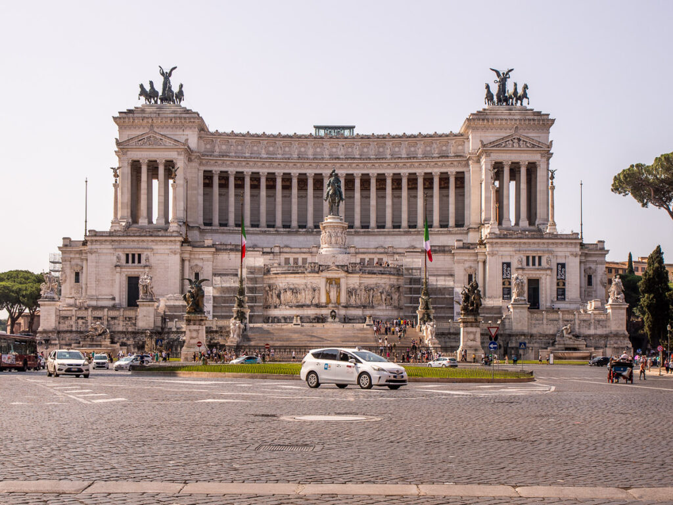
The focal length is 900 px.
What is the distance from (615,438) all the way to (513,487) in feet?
23.7

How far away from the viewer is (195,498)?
45.1 feet

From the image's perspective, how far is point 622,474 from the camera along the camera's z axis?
52.6 feet

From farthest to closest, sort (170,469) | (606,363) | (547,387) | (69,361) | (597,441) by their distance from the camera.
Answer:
(606,363) → (69,361) → (547,387) → (597,441) → (170,469)

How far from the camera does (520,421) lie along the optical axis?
24.6 meters

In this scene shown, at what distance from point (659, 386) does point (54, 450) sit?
34842 millimetres

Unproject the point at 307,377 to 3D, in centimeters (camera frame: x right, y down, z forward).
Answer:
(-126, 553, 3978)

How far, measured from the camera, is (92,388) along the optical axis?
1492 inches

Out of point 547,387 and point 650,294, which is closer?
point 547,387

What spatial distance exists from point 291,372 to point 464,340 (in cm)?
2657

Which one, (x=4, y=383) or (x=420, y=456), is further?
(x=4, y=383)

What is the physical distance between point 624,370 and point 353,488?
3754 cm

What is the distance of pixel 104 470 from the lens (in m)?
16.0

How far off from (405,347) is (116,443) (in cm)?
5841

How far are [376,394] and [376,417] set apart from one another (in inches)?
381

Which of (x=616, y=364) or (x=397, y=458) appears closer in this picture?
(x=397, y=458)

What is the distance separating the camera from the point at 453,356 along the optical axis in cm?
7656

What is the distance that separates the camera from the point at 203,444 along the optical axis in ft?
63.6

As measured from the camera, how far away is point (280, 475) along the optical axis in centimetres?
1562

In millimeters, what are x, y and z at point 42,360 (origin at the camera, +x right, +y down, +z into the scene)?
(-23979, 8761, 73375)

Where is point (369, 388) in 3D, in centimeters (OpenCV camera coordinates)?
(142, 583, 3847)

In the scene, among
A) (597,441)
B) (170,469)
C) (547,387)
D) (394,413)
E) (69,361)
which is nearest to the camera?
(170,469)

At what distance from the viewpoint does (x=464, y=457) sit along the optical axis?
17875 millimetres
